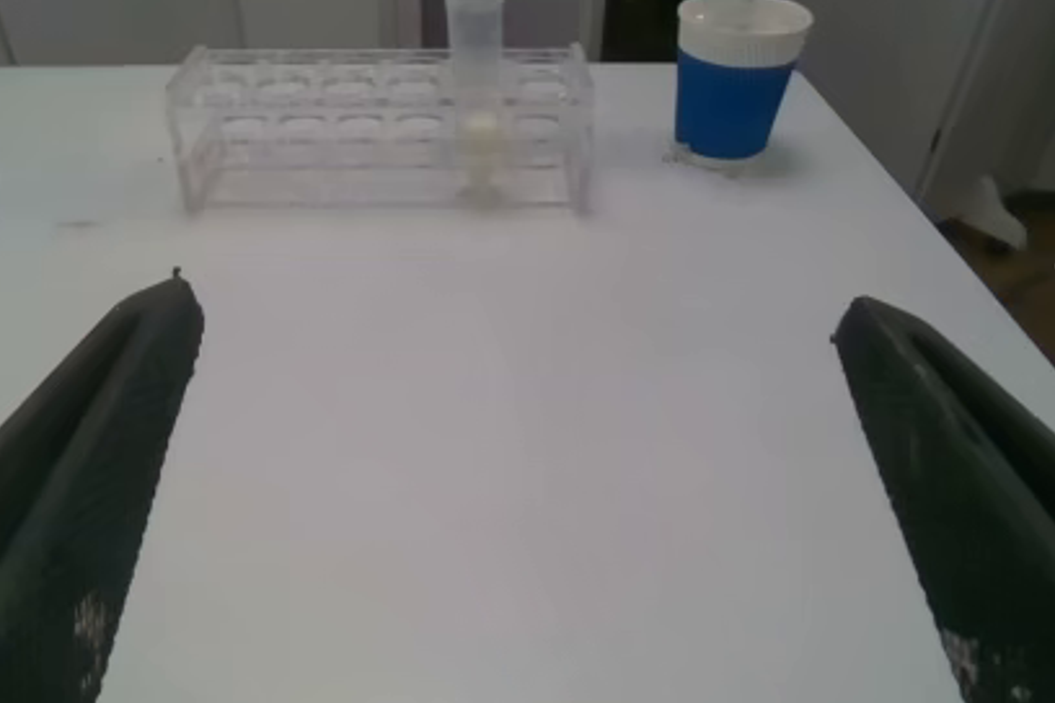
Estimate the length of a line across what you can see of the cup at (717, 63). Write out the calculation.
True size: about 6.8 cm
Opposite edges: (677, 49), (784, 88)
Size in pixels = sqrt((784 - 677)^2 + (88 - 49)^2) = 114 px
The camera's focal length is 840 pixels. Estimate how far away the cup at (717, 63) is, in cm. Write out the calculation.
Depth = focal length * true size / size in pixels = 840 * 6.8 / 114 = 50.1 cm
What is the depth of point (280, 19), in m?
1.297
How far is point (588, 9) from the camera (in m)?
1.192
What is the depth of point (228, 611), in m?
0.288
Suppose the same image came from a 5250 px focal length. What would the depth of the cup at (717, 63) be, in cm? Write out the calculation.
Depth = focal length * true size / size in pixels = 5250 * 6.8 / 114 = 313.2 cm
